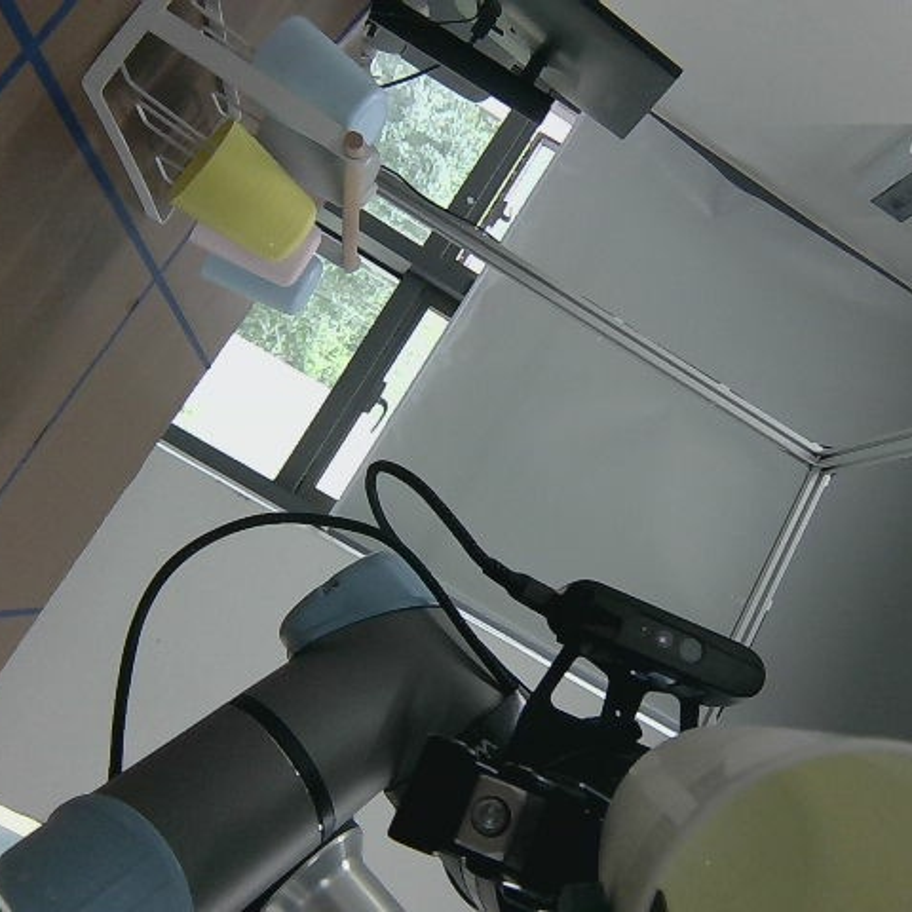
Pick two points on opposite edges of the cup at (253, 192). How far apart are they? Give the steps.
Physical span: about 6.3 cm
Edges: (222, 234), (276, 163)
Span in pixels = sqrt((276 - 222)^2 + (234 - 163)^2) = 89 px
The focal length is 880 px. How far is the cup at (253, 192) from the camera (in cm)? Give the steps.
Distance = focal length * physical span / span in pixels = 880 * 6.3 / 89 = 62.3 cm
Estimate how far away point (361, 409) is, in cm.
272.2
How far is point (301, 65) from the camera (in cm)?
63.0
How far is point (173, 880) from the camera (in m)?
0.368
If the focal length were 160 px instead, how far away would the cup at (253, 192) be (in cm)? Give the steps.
Distance = focal length * physical span / span in pixels = 160 * 6.3 / 89 = 11.3 cm
